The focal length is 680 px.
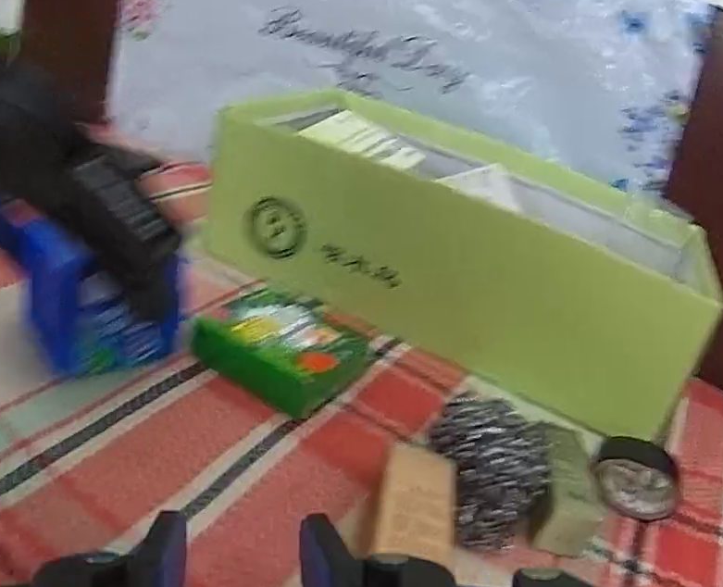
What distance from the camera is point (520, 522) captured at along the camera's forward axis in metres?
0.243

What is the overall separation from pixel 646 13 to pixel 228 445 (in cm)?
38.4

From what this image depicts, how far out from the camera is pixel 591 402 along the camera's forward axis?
0.332 meters

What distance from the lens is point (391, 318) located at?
364 millimetres

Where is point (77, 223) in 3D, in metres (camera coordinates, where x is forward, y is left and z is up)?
(0.176, 0.076, 0.020)

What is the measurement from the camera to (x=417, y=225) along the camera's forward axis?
0.340 meters

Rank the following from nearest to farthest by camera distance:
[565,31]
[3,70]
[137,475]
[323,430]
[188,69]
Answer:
[3,70], [137,475], [323,430], [565,31], [188,69]

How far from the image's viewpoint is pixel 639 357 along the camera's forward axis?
314 mm

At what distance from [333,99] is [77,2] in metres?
0.322

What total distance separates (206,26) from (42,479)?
451mm

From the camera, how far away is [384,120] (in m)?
0.490

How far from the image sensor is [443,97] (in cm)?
48.7

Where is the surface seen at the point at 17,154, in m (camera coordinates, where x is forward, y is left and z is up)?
(0.151, 0.082, 0.036)

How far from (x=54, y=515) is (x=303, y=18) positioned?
0.434m

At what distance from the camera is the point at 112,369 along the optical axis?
27.0 cm

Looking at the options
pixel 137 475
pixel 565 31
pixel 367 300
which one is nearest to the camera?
pixel 137 475

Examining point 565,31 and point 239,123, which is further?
point 565,31

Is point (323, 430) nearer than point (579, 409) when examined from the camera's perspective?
Yes

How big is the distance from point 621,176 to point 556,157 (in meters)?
0.047

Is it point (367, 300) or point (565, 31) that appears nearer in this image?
point (367, 300)

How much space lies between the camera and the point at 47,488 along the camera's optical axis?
0.204 meters

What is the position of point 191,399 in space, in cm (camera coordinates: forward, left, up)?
(27.2, 6.9, -4.3)

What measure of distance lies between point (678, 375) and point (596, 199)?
0.560 ft
